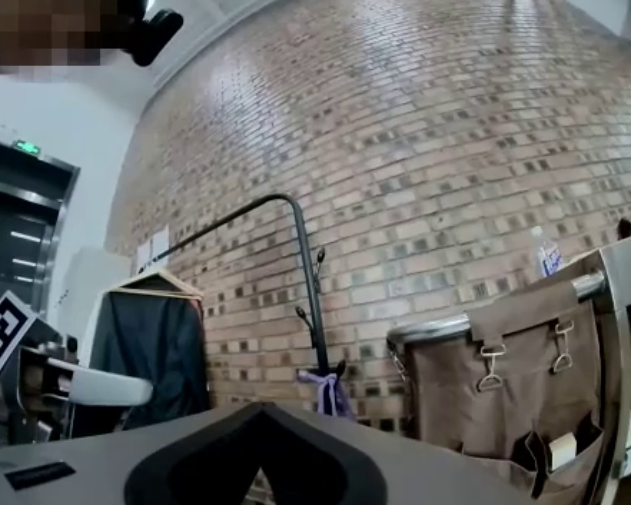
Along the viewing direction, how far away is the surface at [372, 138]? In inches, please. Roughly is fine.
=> 36 inches
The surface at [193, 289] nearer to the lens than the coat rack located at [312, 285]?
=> No
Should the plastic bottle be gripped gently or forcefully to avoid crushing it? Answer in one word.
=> Gently
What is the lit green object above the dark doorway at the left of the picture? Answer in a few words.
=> A green exit sign
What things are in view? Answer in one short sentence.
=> There is a brick wall, a black metal rack, dark clothing on a hanger, a brown fabric bag with metal clips, a plastic bottle and a doorway with a green sign.
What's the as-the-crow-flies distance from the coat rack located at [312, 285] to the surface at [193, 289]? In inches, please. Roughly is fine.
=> 29 inches
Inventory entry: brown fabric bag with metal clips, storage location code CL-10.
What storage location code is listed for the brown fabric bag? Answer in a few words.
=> CL-10
